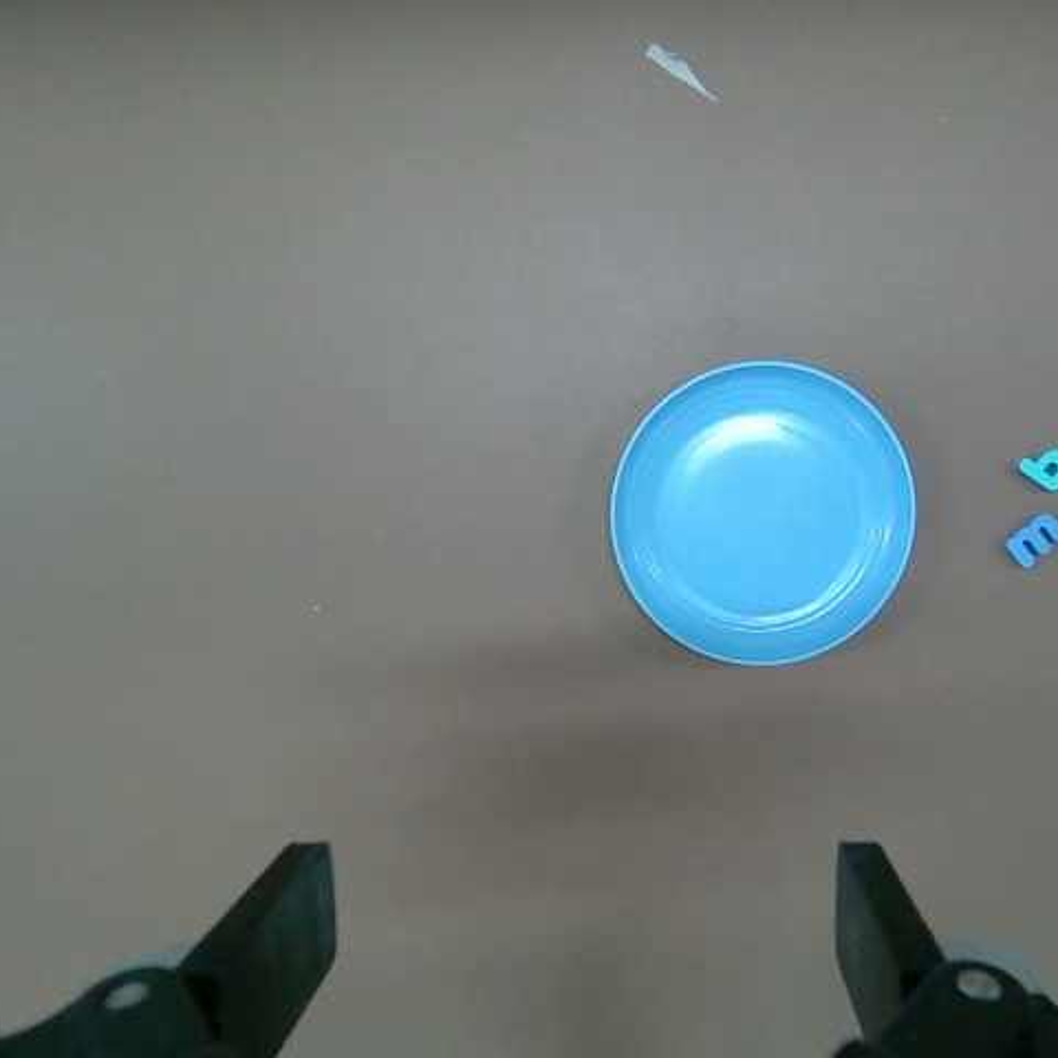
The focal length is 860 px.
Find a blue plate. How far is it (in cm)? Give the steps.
Pixel: (763, 483)
Opposite edges: (611, 513), (913, 513)
Span in the image = 913 − 611 = 302 px
True span ≈ 19.5 cm
Distance from the camera = focal length × true span ÷ span in the image = 860 × 19.5 ÷ 302 = 55.5 cm
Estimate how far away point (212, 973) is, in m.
0.114
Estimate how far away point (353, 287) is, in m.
0.557
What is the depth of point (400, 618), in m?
0.582
